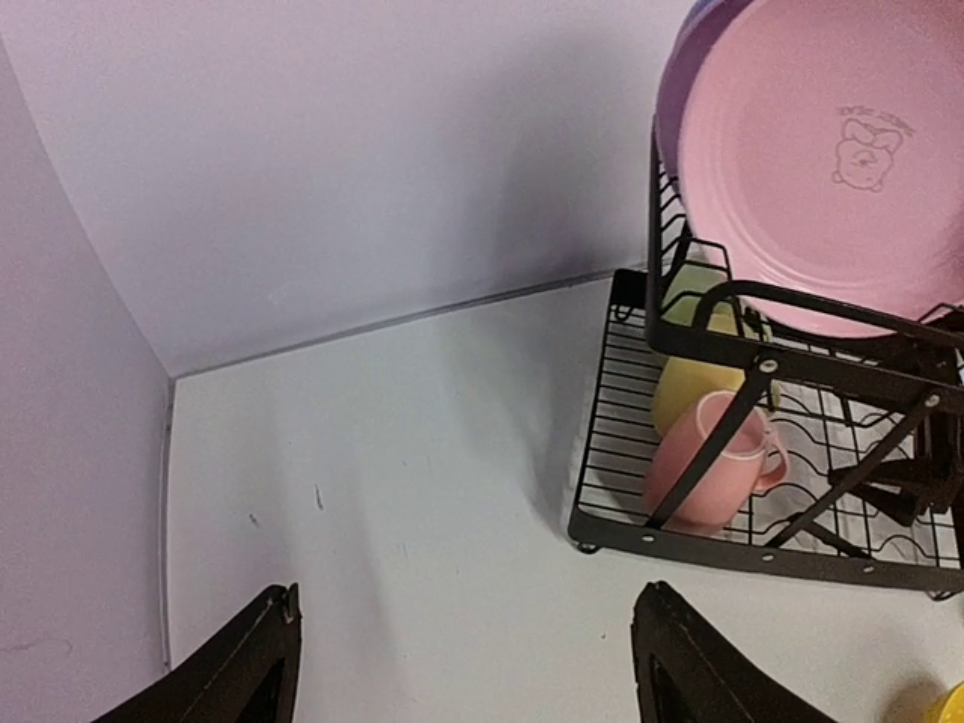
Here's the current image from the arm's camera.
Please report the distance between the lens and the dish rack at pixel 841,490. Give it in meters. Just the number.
0.241

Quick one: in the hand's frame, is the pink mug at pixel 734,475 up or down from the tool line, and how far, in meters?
0.112 down

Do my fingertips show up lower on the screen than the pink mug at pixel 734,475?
yes

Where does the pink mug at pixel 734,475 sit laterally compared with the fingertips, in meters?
0.173 right

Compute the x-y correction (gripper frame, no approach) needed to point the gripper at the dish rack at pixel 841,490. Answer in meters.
0.221 right, 0.089 down

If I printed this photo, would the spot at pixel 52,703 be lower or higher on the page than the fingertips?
lower

